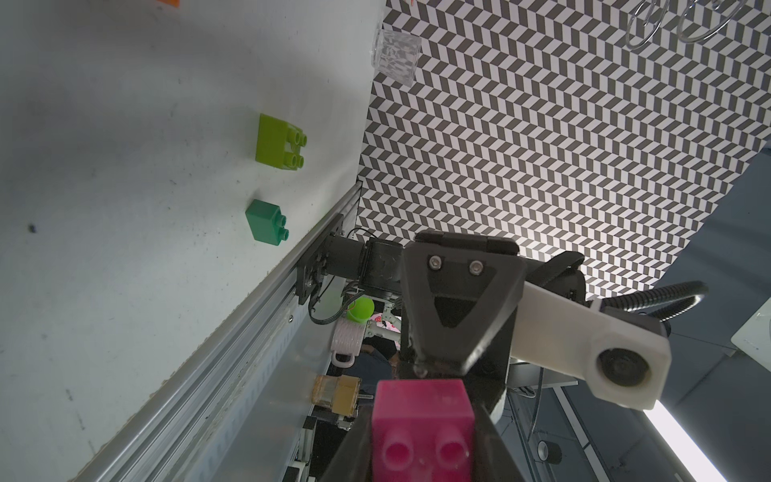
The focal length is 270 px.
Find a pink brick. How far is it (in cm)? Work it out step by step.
Position in the image: (410, 452)
Edges: (372, 430), (473, 430)
Size in the image = 473 - 372 = 101 px
Actual size ≈ 2.8 cm
Distance = focal length * actual size / size in the image = 270 * 2.8 / 101 = 7.5 cm
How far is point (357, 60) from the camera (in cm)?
41.4
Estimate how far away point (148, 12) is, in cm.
10.3
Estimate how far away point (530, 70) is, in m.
0.590
